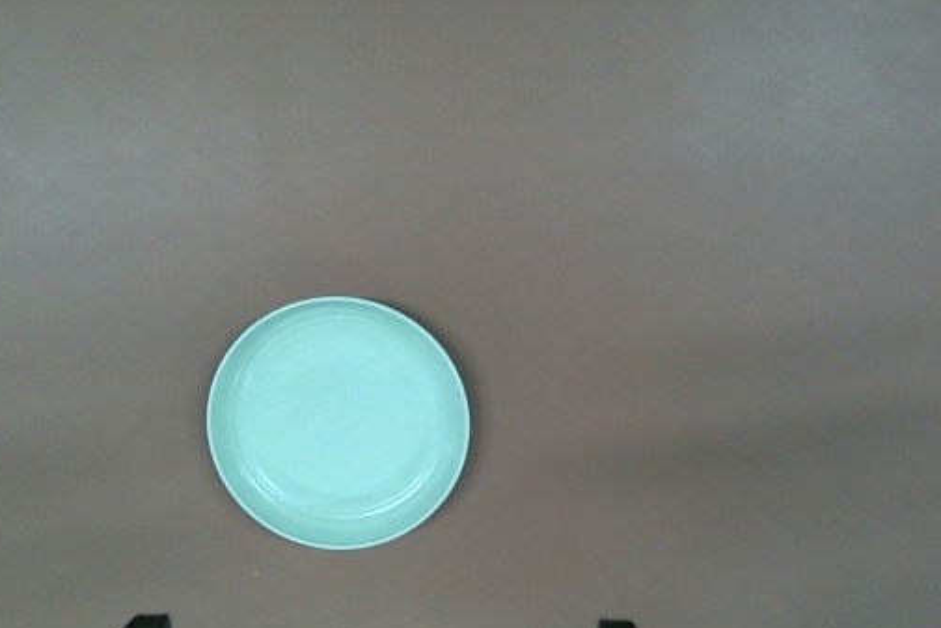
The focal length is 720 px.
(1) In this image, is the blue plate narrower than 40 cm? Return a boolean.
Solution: True
